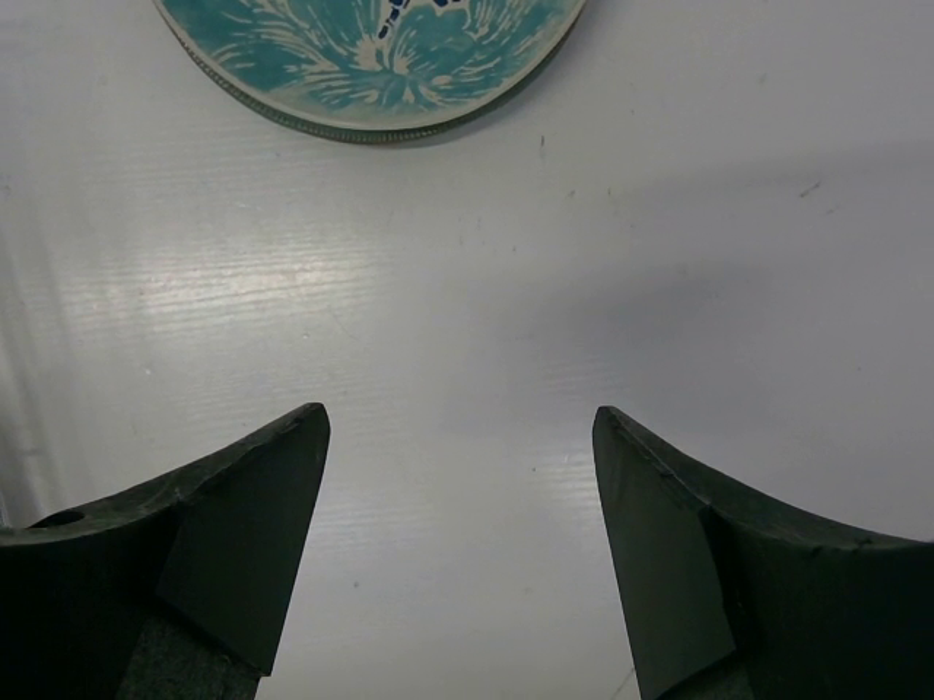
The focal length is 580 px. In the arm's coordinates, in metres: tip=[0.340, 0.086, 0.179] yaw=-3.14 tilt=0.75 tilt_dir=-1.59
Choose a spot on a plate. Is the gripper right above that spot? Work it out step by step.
Plate: pixel (336, 69)
Going straight down, the gripper lands at: (464, 344)
Gap right in the picture ≈ -0.058 m
Gap up in the picture ≈ 0.130 m
Picture right, in the arm's axes = (cos(yaw), sin(yaw)) = (cos(-3.14), sin(-3.14)) = (-1.000, -0.002)
Picture up, in the arm's axes = (-sin(yaw), cos(yaw)) = (0.002, -1.000)
Move = gap right · picture right + gap up · picture up = -0.058 · (-1.000, -0.002) + 0.130 · (0.002, -1.000) = (0.058, -0.130) m
Target = tip + move = (0.340, 0.086) + (0.058, -0.130) = (0.398, -0.044) m
Length of the move = √(0.058² + (-0.130)²) = 0.142 m
Lined up (within 0.02 m)? 0.142 ≥ 0.02, so no
